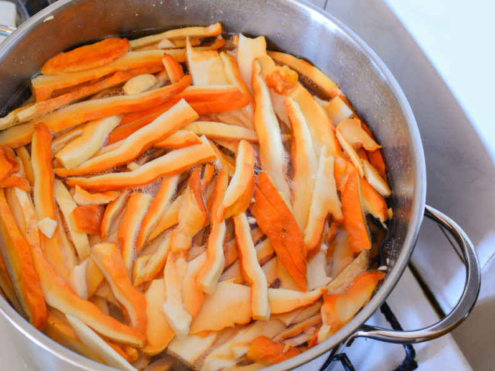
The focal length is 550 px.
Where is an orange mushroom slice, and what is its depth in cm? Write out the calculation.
Pixel: (63, 290)
Opposite edges: (13, 214), (137, 346)
Span in the image = √((137 − 13)² + (346 − 214)²) = 181 px
Actual span ≈ 9.1 cm
Depth = focal length × actual span ÷ span in the image = 550 × 9.1 ÷ 181 = 27.7 cm
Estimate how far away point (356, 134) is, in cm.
34.4
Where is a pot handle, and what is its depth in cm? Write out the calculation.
Pixel: (458, 308)
Opposite edges: (401, 342), (472, 245)
Span in the image = √((472 − 401)² + (342 − 245)²) = 120 px
Actual span ≈ 5.8 cm
Depth = focal length × actual span ÷ span in the image = 550 × 5.8 ÷ 120 = 26.6 cm
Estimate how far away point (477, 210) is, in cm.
32.5
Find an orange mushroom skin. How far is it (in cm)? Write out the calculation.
Pixel: (87, 56)
Opposite edges: (41, 71), (129, 44)
Span in the image = √((129 − 41)² + (71 − 44)²) = 92 px
Actual span ≈ 5.9 cm
Depth = focal length × actual span ÷ span in the image = 550 × 5.9 ÷ 92 = 35.3 cm
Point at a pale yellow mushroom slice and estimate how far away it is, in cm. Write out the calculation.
Pixel: (96, 73)
Opposite edges: (32, 88), (184, 49)
Span in the image = √((184 − 32)² + (88 − 49)²) = 157 px
Actual span ≈ 10.0 cm
Depth = focal length × actual span ÷ span in the image = 550 × 10.0 ÷ 157 = 35.0 cm
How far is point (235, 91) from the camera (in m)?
0.340
